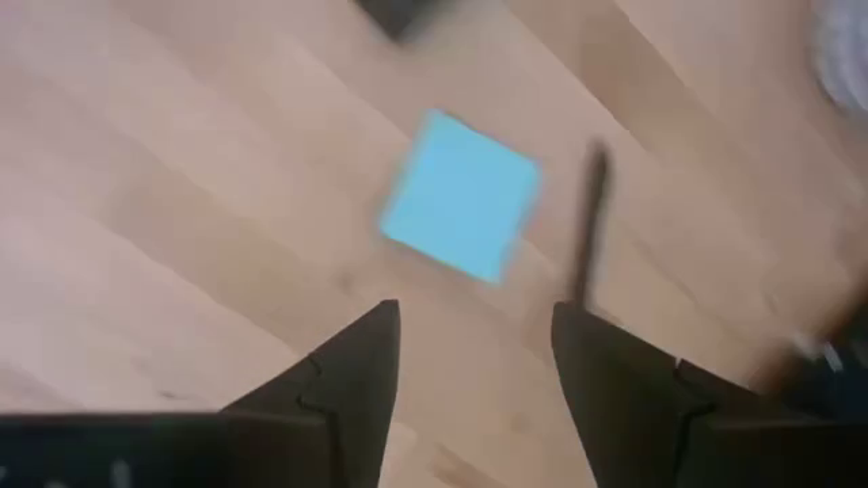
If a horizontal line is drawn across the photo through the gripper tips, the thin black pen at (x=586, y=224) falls above it.
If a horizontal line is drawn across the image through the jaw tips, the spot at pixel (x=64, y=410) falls below it.
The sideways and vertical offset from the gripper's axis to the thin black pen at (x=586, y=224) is 87 mm right and 31 mm down.
